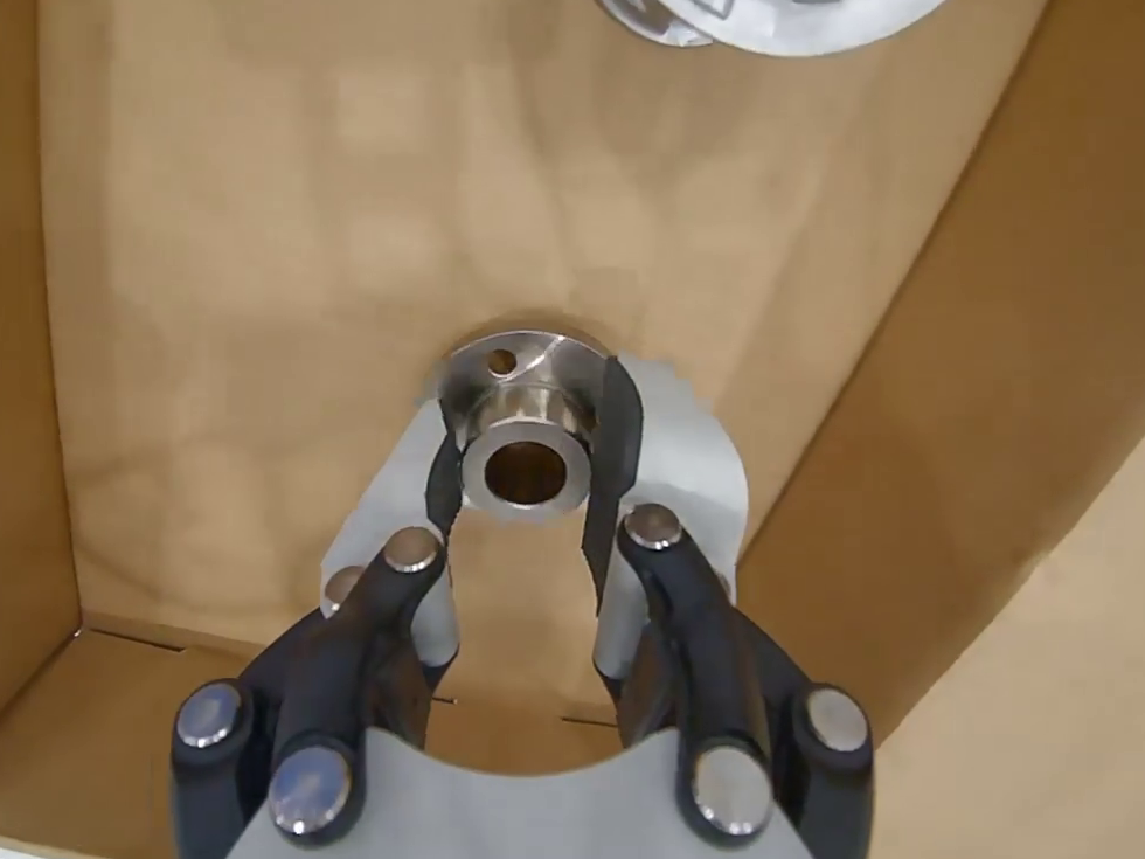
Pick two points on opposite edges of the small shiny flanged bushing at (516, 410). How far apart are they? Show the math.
Actual size ~ 4.3 cm
Endpoints: (503, 518), (527, 330)
Size in the image = sqrt((527 - 503)**2 + (518 - 330)**2) = 190 px
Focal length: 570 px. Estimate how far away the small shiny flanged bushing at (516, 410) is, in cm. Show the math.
Distance from the camera = focal length * actual size / size in the image = 570 * 4.3 / 190 = 12.9 cm
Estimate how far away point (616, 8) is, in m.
0.113
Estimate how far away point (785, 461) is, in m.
0.166
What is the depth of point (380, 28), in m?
0.120
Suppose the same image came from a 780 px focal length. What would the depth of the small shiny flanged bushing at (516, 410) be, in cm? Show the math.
Distance from the camera = focal length * actual size / size in the image = 780 * 4.3 / 190 = 17.7 cm
